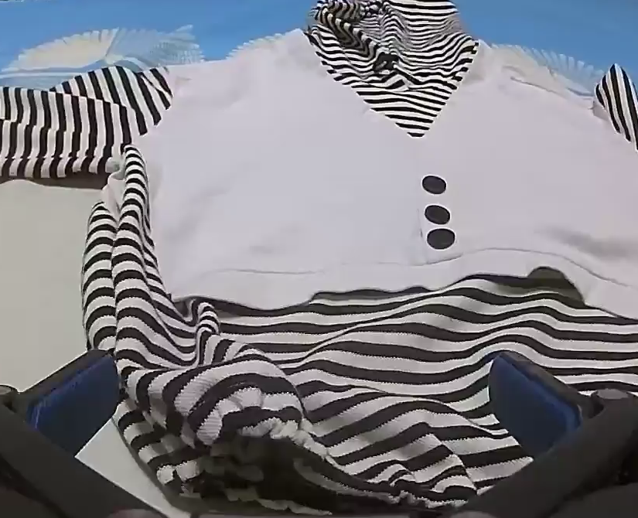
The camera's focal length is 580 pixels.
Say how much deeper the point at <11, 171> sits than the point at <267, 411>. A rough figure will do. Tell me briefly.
Estimated 207 mm.

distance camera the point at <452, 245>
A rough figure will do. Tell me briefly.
Roughly 410 mm from the viewpoint.

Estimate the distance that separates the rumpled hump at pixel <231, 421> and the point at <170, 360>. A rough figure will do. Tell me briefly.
60 mm

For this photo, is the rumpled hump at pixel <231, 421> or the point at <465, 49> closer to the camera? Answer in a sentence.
The rumpled hump at pixel <231, 421> is closer.

